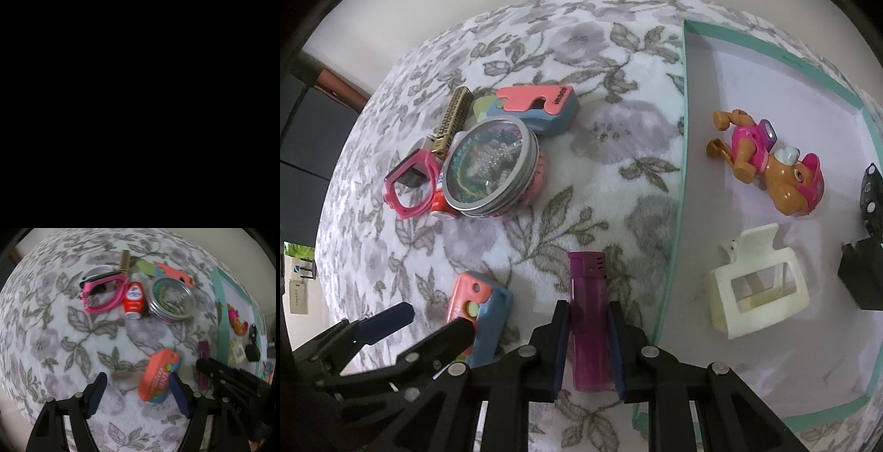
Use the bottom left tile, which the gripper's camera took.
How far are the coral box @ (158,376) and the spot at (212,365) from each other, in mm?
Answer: approx. 75 millimeters
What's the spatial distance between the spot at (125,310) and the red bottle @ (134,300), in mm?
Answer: approx. 18 millimeters
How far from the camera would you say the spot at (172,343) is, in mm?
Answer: approx. 147 millimeters
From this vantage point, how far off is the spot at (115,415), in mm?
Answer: approx. 127 millimeters
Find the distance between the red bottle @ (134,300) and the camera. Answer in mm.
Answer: approx. 126 millimeters
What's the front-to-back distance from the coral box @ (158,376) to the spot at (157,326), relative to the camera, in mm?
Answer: approx. 28 millimeters
